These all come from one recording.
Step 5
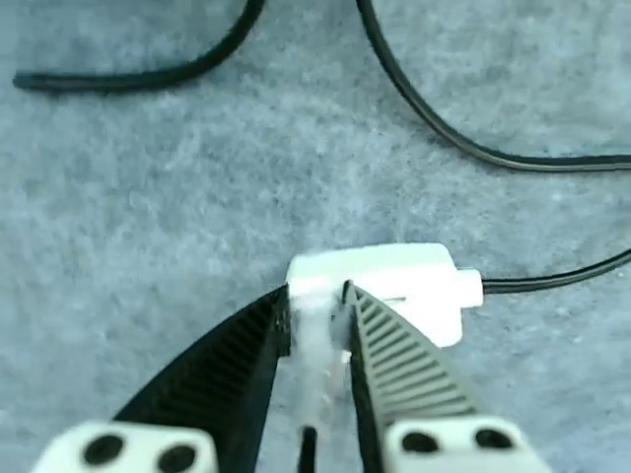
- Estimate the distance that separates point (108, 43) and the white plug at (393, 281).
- 99 mm
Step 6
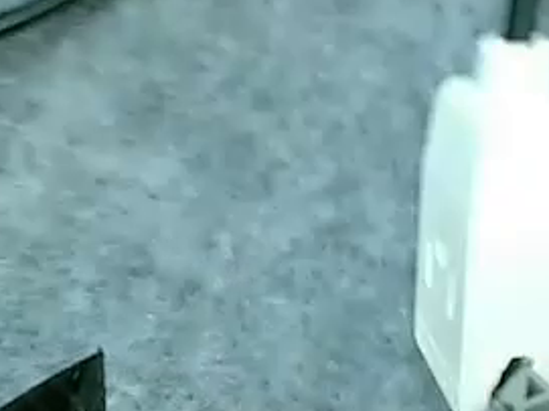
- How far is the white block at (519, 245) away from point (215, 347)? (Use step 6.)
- 57 mm
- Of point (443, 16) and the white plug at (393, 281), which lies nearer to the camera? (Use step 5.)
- point (443, 16)
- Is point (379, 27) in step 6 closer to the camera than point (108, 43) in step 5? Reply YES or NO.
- NO
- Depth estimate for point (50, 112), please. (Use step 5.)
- 122 mm
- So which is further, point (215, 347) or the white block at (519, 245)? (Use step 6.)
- point (215, 347)
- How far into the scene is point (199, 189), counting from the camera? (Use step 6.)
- 150 mm
